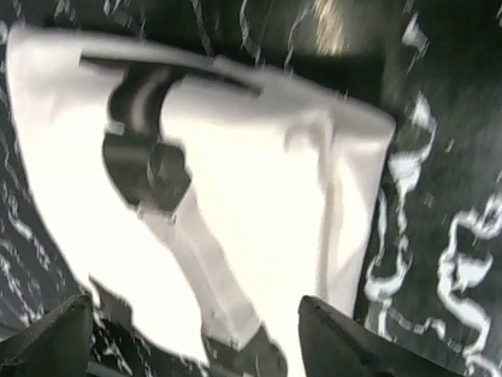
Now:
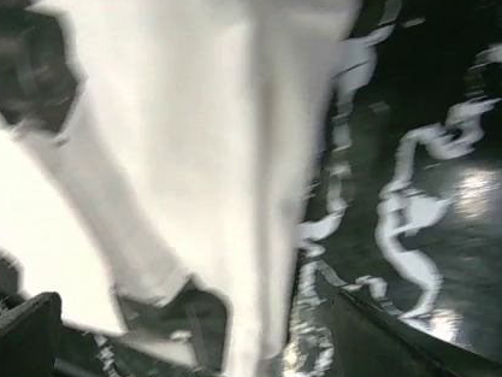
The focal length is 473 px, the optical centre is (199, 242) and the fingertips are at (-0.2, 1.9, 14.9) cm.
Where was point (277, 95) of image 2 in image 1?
[338, 192]
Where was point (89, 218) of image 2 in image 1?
[188, 276]
